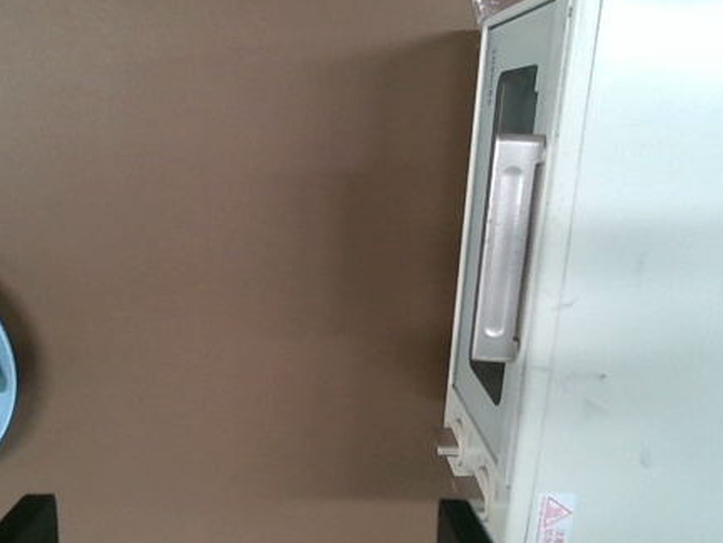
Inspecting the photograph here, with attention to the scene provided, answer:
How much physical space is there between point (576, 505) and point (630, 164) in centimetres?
20.6

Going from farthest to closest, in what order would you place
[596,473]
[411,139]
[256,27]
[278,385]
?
[278,385] > [411,139] > [256,27] > [596,473]

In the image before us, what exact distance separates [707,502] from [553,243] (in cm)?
19.6

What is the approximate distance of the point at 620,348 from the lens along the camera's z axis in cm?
38.2

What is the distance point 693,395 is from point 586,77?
0.20m

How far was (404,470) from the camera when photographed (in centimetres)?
62.2

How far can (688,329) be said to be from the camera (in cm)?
38.3

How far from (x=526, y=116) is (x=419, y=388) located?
0.944 feet

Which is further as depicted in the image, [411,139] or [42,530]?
[411,139]

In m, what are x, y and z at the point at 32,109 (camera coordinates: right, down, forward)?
(-0.270, -0.133, 0.503)

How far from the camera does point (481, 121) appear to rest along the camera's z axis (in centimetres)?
51.5

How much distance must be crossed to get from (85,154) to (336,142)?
0.21 meters

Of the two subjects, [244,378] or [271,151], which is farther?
[244,378]

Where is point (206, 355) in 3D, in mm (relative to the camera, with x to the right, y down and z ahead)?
(-141, 76, 571)

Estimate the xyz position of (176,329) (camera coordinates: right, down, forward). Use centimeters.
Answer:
(-16.6, 5.2, 56.2)

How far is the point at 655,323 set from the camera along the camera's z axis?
14.96 inches

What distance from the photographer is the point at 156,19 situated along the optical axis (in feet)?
1.64

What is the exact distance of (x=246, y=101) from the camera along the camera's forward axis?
1.719 ft

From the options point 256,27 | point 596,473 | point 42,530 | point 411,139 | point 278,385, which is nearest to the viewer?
point 42,530

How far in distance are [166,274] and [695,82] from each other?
1.344 feet

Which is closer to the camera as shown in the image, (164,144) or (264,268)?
(164,144)

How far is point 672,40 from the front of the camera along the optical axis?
13.45 inches

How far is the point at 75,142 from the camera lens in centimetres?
51.4
